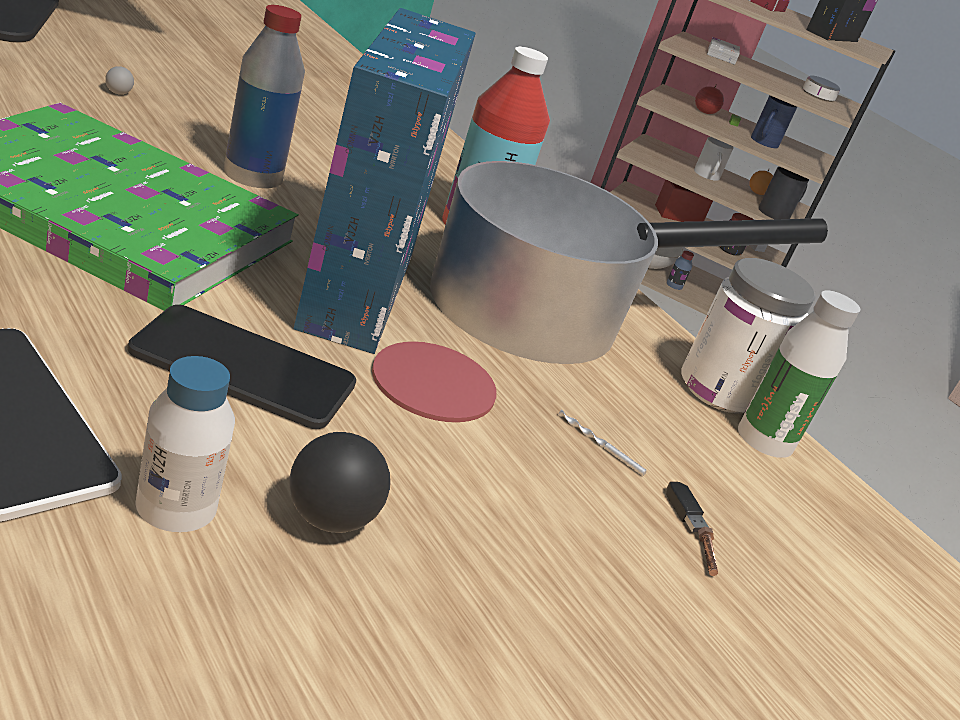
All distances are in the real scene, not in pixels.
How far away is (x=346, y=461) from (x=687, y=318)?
2229 millimetres

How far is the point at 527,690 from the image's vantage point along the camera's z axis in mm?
538

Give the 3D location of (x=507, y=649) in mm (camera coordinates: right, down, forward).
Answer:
(15, 156, 558)

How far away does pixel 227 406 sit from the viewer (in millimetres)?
542

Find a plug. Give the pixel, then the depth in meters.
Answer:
(686,505), 0.698 meters

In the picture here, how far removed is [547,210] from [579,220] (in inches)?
1.18

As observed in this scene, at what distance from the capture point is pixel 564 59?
4491 mm

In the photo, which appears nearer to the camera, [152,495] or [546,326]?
[152,495]

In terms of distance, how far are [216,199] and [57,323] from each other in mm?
196

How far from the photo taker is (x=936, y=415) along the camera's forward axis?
2.65 metres

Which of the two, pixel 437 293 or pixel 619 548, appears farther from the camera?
pixel 437 293

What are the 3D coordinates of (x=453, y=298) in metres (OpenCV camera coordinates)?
(-0.021, -0.049, 0.826)

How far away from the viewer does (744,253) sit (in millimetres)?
2761

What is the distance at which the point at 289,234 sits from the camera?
0.86 metres

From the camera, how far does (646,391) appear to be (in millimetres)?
829

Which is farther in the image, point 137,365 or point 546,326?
point 546,326

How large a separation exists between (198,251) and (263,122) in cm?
18.8

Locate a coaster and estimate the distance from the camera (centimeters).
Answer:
(434,381), 74.6 centimeters

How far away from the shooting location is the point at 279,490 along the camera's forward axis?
61.0cm
